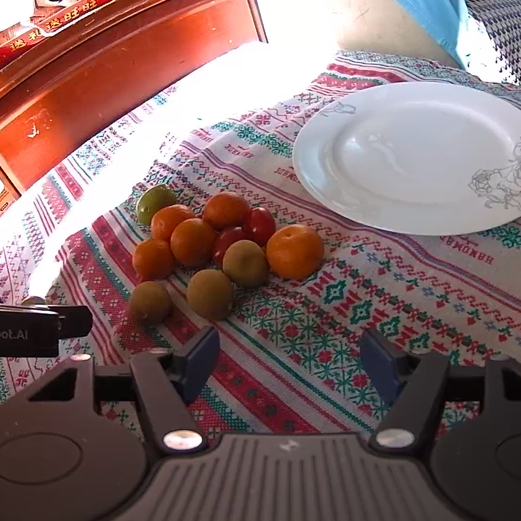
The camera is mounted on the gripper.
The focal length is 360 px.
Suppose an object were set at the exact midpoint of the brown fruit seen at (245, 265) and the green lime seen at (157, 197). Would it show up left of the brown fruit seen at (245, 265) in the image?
yes
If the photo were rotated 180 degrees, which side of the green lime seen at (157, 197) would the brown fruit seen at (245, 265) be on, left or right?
left
